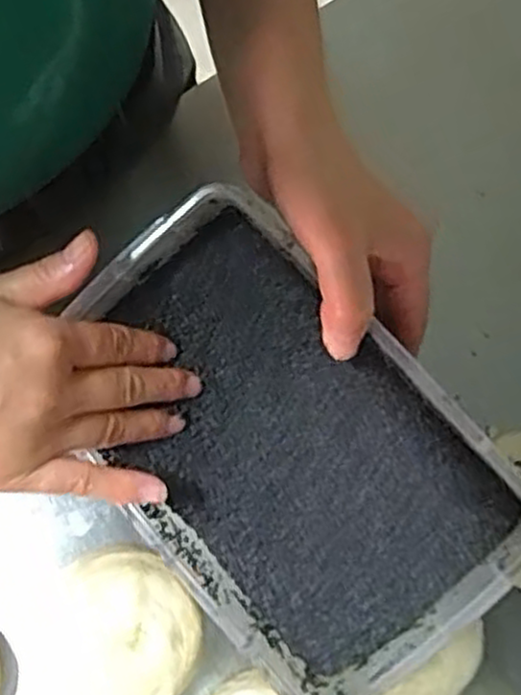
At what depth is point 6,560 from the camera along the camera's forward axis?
43.8 centimetres

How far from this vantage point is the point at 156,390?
35.2cm

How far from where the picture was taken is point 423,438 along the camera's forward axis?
347mm

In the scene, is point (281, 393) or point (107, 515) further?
point (107, 515)

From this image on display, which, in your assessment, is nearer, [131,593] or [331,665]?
[331,665]

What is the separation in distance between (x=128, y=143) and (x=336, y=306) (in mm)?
185

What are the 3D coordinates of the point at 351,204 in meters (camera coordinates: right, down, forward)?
(0.038, -0.062, 0.320)

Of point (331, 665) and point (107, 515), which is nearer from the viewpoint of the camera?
point (331, 665)

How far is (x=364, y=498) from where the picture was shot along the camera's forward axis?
35.0 cm

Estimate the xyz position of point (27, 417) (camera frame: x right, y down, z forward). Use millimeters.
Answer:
(-94, 27, 295)

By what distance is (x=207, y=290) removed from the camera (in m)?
0.37

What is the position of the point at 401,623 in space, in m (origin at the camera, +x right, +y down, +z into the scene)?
(0.058, 0.116, 0.352)

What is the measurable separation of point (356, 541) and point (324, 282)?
0.381 ft

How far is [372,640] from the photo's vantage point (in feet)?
1.17

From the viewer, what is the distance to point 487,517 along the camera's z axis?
1.140 feet

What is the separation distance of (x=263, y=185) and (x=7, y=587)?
27.4cm

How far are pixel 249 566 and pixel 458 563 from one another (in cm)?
9.1

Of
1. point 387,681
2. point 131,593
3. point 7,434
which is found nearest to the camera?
point 7,434

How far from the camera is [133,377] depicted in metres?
0.34

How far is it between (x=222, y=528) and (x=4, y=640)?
0.512 ft

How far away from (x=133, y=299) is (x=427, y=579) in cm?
18.1

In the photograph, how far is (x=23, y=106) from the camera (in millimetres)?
294

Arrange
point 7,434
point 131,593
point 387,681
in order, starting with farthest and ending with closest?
point 131,593
point 387,681
point 7,434
